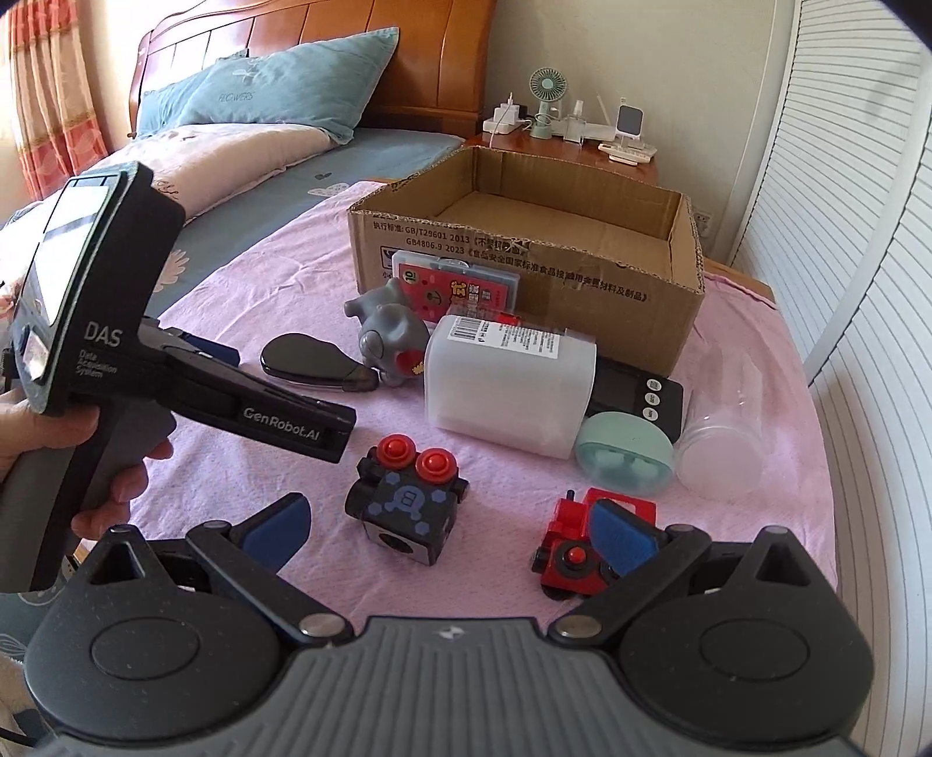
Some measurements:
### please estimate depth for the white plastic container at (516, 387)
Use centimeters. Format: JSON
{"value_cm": 20.7}

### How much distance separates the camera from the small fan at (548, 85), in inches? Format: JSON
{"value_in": 35.5}

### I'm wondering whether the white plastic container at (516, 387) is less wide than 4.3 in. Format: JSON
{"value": true}

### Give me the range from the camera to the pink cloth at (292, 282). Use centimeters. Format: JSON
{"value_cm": 35.6}

